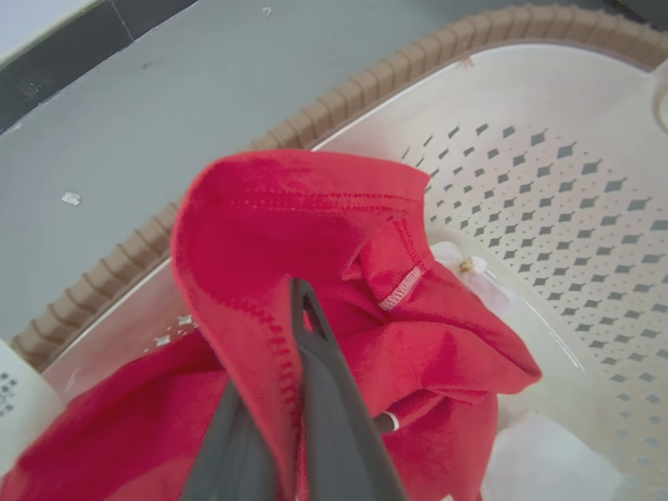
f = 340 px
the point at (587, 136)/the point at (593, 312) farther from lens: The point at (593, 312)
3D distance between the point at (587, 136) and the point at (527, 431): 16 cm
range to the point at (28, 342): 9 cm
